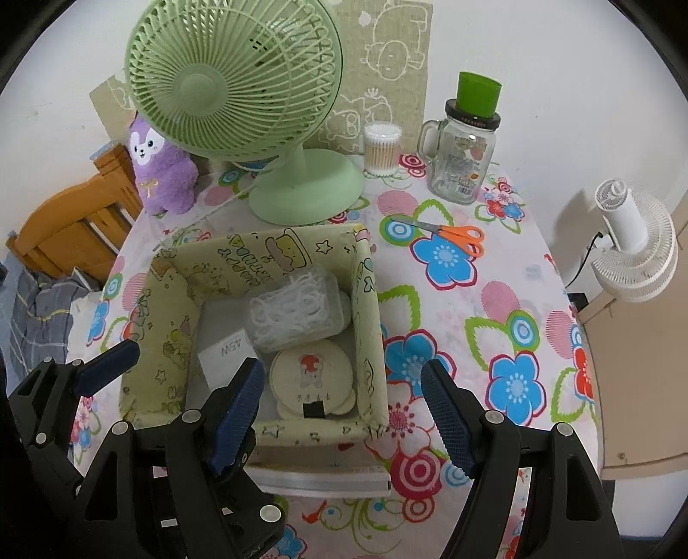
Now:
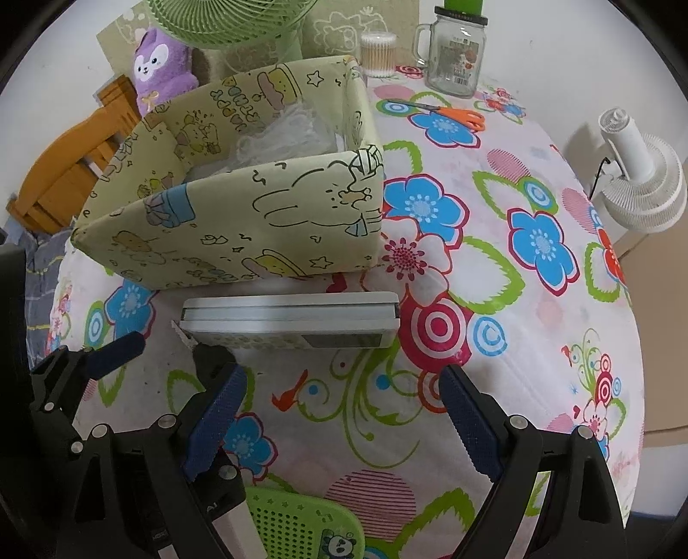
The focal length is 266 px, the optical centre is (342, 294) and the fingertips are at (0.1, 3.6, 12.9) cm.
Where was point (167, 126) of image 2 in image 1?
[176, 270]
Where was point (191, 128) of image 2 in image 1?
[201, 275]
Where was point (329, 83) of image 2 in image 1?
[338, 250]
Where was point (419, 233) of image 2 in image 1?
[411, 397]
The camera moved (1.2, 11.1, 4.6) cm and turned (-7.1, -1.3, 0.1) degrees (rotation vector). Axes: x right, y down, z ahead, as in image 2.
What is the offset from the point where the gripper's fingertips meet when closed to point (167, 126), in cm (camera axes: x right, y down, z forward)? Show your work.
Match in image 1: (176, 270)
Lens distortion: too large to triangulate
Depth ≈ 17.5 cm
Right of the camera ≈ -16.9 cm
Down from the camera ≈ -16.2 cm
Offset = (right, down, depth) - fingertips = (-16.9, -16.2, 17.5) - (0.1, 3.6, 12.9) = (-17.0, -19.8, 4.6) cm
Between the fingers? no
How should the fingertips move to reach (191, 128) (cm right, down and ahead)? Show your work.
Match in image 1: (201, 275)
Lens distortion: too large to triangulate
Depth ≈ 18.5 cm
Right of the camera ≈ -14.3 cm
Down from the camera ≈ -15.8 cm
Offset = (right, down, depth) - fingertips = (-14.3, -15.8, 18.5) - (0.1, 3.6, 12.9) = (-14.4, -19.4, 5.6) cm
Between the fingers? no
